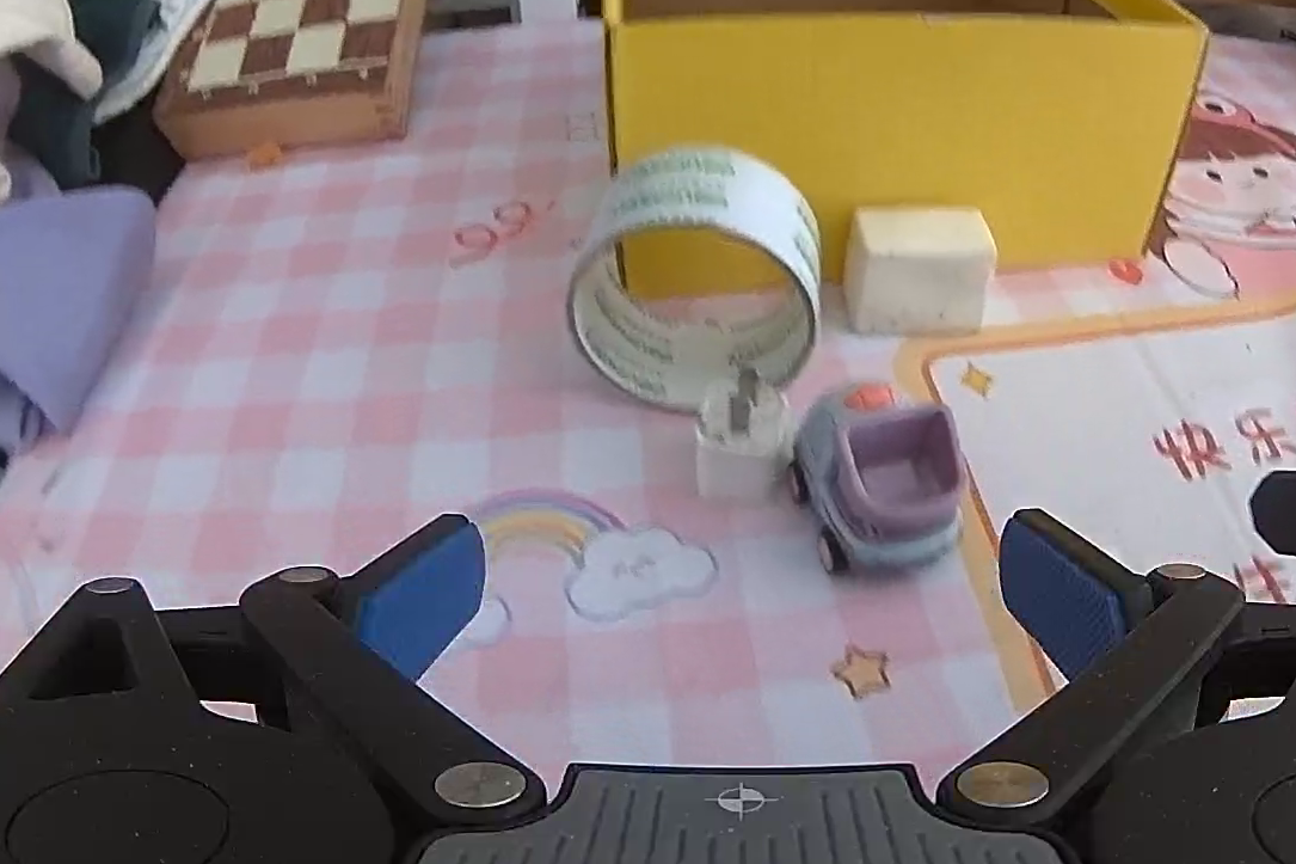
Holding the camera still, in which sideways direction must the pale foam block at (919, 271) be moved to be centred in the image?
left
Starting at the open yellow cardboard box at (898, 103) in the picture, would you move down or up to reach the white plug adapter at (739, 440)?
down
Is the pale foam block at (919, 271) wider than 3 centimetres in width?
yes
